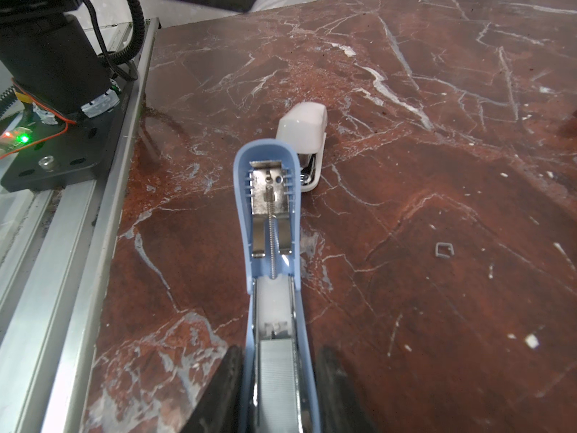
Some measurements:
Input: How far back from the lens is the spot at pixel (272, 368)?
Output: roughly 8.6 cm
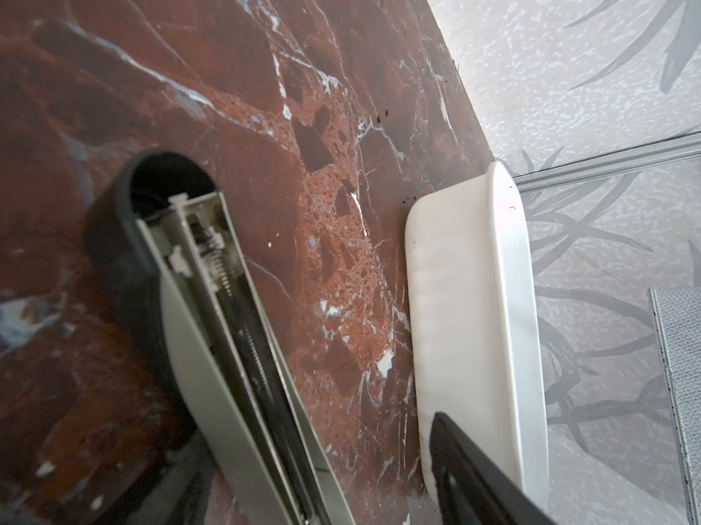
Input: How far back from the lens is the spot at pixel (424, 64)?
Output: roughly 31.7 cm
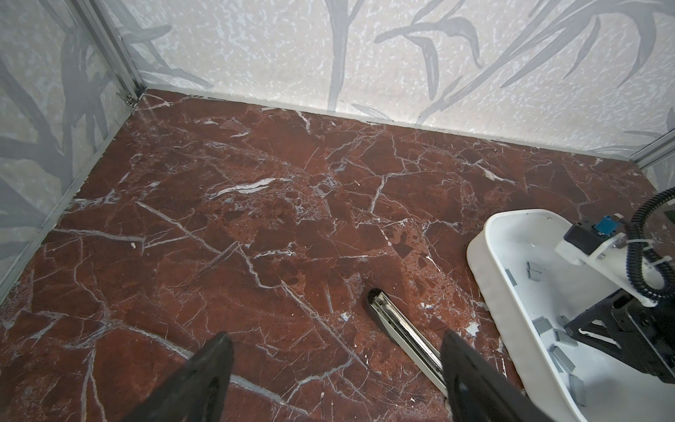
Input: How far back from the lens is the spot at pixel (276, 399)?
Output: roughly 24.7 cm
